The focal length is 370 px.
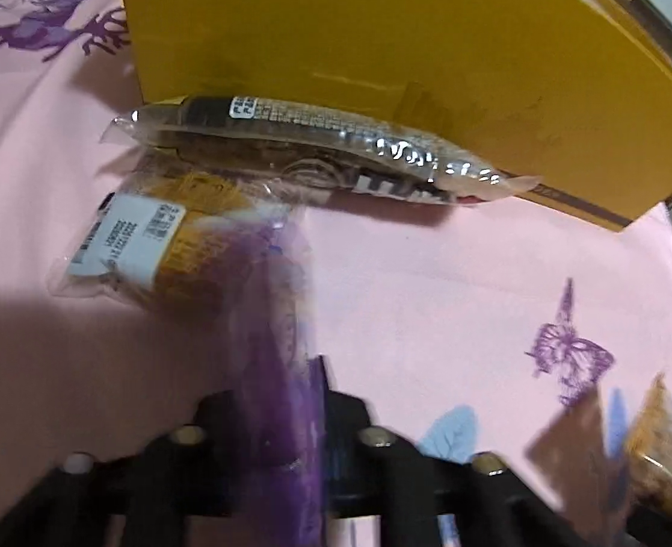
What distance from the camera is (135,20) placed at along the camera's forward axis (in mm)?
101

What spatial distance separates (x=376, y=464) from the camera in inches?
2.94

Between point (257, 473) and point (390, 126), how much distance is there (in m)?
0.123

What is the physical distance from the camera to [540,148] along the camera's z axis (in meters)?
0.158

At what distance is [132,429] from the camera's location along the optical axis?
0.349 ft

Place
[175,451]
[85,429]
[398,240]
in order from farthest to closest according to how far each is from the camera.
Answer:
[398,240] → [85,429] → [175,451]

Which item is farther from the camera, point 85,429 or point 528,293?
point 528,293

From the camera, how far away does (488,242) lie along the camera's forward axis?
179 millimetres

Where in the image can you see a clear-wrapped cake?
(160, 244)

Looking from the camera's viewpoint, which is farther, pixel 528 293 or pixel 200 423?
pixel 528 293

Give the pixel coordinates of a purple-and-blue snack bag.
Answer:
(280, 347)

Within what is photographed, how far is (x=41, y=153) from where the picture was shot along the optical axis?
0.136m

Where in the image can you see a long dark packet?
[310,154]

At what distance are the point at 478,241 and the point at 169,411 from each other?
0.158m

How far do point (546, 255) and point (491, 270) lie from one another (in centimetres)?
4.8

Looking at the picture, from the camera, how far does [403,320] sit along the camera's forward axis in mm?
150

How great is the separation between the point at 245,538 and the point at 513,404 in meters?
0.123

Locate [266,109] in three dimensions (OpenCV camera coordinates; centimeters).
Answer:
(-2.3, -5.9, 12.2)

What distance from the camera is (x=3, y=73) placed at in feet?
0.502

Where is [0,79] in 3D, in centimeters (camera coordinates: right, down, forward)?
(-22.7, -14.0, 15.0)
